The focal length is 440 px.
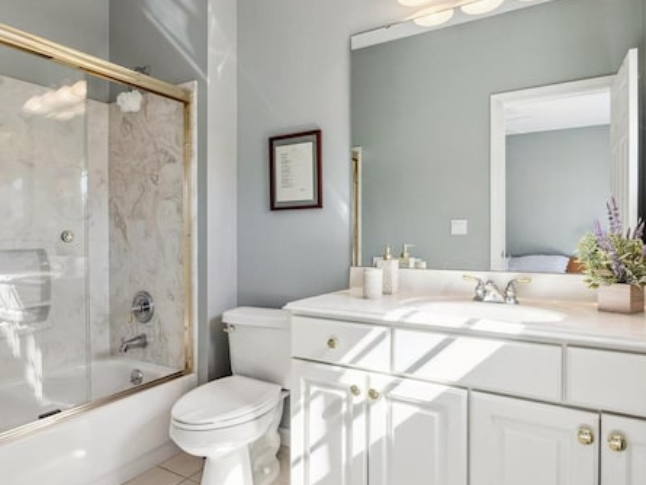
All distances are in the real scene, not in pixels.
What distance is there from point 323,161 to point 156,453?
1.66 meters

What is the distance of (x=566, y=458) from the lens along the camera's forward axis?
3.97ft

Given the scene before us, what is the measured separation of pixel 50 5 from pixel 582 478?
3.24 m

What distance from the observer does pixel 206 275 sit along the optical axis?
2304mm

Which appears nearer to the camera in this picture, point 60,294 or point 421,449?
point 421,449

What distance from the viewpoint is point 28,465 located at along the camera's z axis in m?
1.58

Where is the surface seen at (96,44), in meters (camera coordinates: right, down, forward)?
(-1.42, -1.24, 2.70)

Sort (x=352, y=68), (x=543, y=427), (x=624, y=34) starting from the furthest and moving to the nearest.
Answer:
1. (x=352, y=68)
2. (x=624, y=34)
3. (x=543, y=427)

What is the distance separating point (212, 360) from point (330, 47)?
1710 mm

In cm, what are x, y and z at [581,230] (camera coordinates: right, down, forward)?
(94, -4, 166)

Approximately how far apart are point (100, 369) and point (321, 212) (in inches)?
56.7

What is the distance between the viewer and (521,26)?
69.6 inches

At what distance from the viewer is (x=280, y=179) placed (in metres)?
2.31

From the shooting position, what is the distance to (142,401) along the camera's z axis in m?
2.03

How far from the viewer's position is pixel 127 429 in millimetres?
1952

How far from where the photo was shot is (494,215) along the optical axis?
1.82m

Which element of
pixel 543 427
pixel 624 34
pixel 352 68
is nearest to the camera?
pixel 543 427

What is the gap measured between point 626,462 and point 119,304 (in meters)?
2.37

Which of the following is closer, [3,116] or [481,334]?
[481,334]

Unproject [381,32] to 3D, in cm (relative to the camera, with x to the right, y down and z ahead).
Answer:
(26, -95, 203)

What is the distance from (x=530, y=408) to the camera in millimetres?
1253

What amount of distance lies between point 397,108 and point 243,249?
1114 mm

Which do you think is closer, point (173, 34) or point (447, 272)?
point (447, 272)
